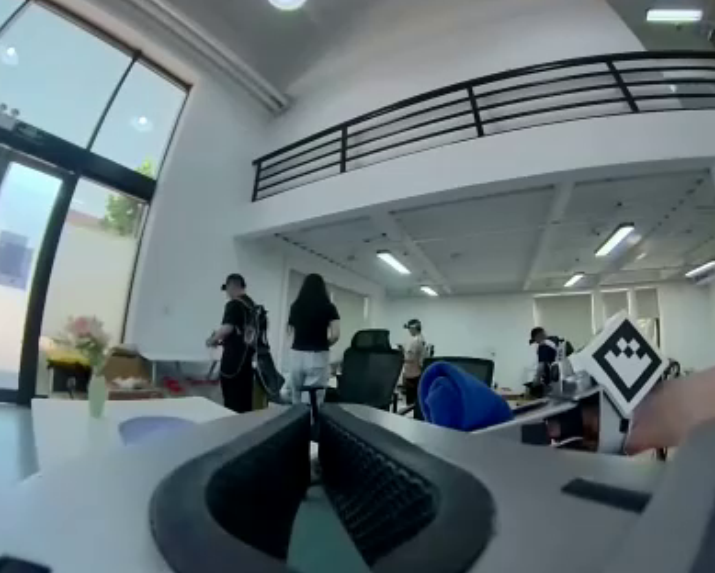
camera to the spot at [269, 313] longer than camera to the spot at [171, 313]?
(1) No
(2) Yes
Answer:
(2) Yes
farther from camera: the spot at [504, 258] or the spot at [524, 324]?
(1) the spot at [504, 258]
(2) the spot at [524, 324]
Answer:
(2) the spot at [524, 324]
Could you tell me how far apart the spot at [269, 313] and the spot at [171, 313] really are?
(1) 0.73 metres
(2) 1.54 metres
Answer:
(2) 1.54 metres
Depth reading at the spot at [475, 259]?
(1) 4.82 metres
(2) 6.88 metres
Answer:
(1) 4.82 metres
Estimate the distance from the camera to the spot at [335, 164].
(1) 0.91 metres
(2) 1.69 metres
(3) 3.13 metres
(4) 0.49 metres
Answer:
(3) 3.13 metres
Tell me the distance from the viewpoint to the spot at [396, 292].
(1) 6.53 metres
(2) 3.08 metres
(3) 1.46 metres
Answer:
(1) 6.53 metres
